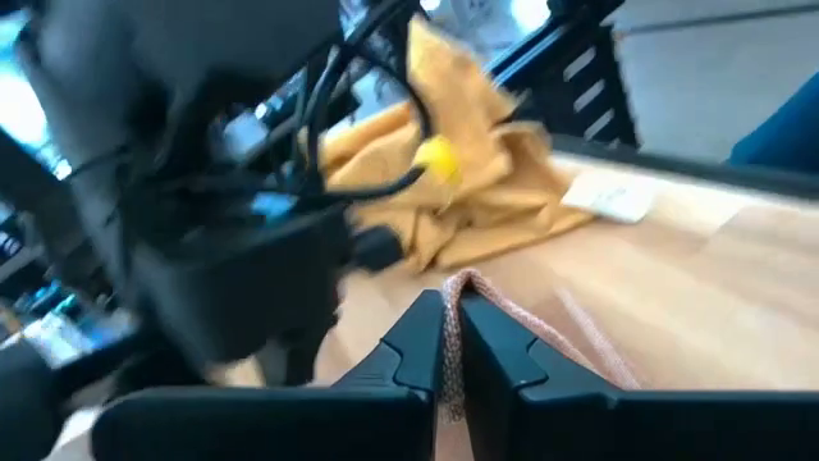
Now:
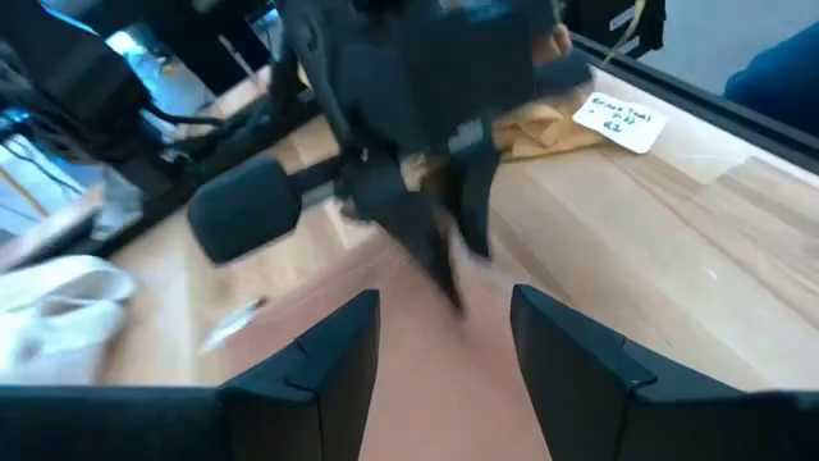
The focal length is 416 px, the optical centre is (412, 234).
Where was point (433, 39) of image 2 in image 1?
moved
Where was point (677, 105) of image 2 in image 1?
[660, 175]
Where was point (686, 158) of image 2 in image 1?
[682, 217]
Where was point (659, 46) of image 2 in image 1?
[641, 146]
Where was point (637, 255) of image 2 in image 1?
[658, 316]
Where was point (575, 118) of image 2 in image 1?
[563, 202]
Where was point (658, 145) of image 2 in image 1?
[652, 210]
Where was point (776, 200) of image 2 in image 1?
[786, 239]
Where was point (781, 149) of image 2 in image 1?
[773, 193]
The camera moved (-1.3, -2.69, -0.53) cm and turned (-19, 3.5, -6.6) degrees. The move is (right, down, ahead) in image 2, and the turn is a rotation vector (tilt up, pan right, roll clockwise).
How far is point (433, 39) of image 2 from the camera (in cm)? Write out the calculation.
Same point in image 1: it moved, so can't triangulate
Estimated depth ≈ 11.5 cm
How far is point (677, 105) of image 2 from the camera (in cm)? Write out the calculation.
Same point in image 1: (660, 175)
Lens distortion: small
Without the rotation = (660, 175) rotated by (19, -3.5, 6.6) degrees = (662, 58)
Parallax in y = 58 - 105 = -47 px
Pixels from centre = 58 - 234 = -176 px
Depth = (focal length · move down - pixels from centre · move ahead) / parallax = (416 · (-2.69) - (-176) · (-0.53)) / (-47) = (-1119.04 - 93.28) / (-47) = -1212.32 / (-47) = 25.8 cm
